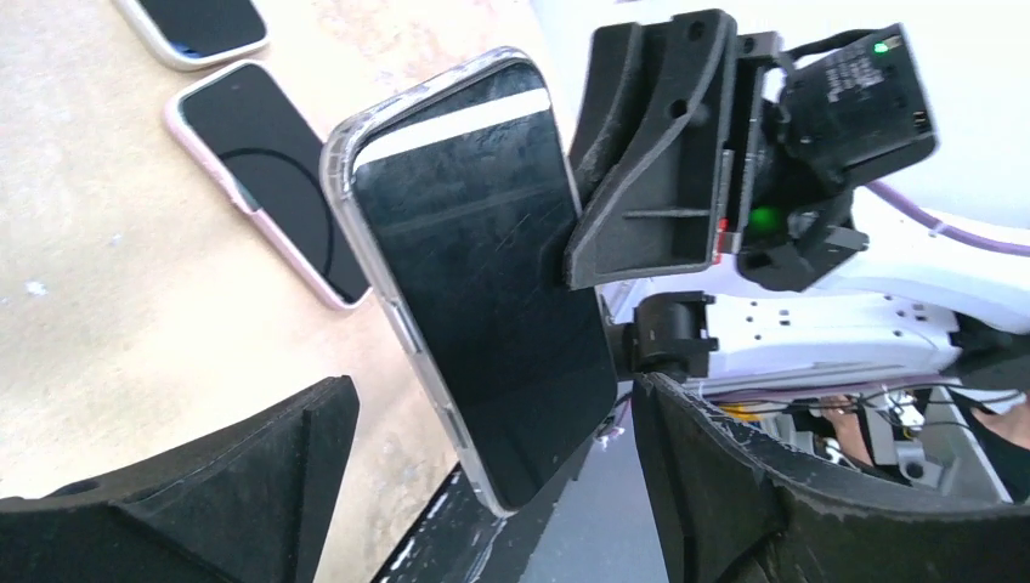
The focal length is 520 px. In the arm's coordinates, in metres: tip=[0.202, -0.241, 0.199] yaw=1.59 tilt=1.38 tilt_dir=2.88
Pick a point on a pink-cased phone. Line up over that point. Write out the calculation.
Pink-cased phone: at (205, 157)
Where the gripper would land: (456, 391)
Gap right in the image ≈ -0.028 m
Gap up in the image ≈ 0.141 m
Image right, in the arm's axes = (cos(yaw), sin(yaw)) = (cos(1.59), sin(1.59)) = (-0.019, 1.000)
Image up, in the arm's axes = (-sin(yaw), cos(yaw)) = (-1.000, -0.019)
Move = gap right × image right + gap up × image up = -0.028 × (-0.019, 1.000) + 0.141 × (-1.000, -0.019) = (-0.140, -0.031) m
New position = tip + move = (0.202, -0.241) + (-0.140, -0.031) = (0.062, -0.272) m
Length of the move = √((-0.140)² + (-0.031)²) = 0.143 m
Lined up before moving (within 0.02 m)? 0.143 ≥ 0.02, so no
